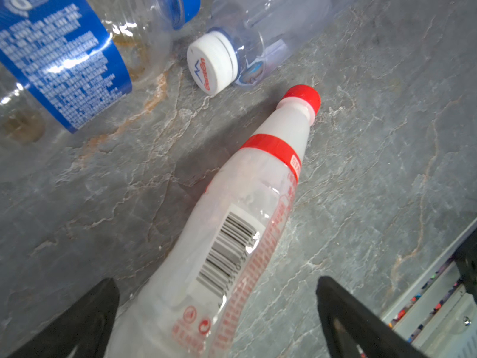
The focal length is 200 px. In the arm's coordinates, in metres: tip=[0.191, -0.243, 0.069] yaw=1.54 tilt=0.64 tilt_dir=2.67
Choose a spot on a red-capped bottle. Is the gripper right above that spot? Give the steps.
Red-capped bottle: pixel (248, 217)
Spot straight below the gripper: (211, 293)
Offset right in the picture ≈ 0.020 m
Offset up in the picture ≈ 0.033 m
Picture right, in the arm's axes = (cos(yaw), sin(yaw)) = (cos(1.54), sin(1.54)) = (0.031, 1.000)
Picture up, in the arm's axes = (-sin(yaw), cos(yaw)) = (-1.000, 0.031)
Move = offset right × picture right + offset up × picture up = 0.020 × (0.031, 1.000) + 0.033 × (-1.000, 0.031) = (-0.032, 0.021) m
Goal = tip + move = (0.191, -0.243) + (-0.032, 0.021) = (0.159, -0.222) m
Distance to move = √((-0.032)² + 0.021²) = 0.038 m
Lined up (within 0.02 m)? 0.038 ≥ 0.02, so no
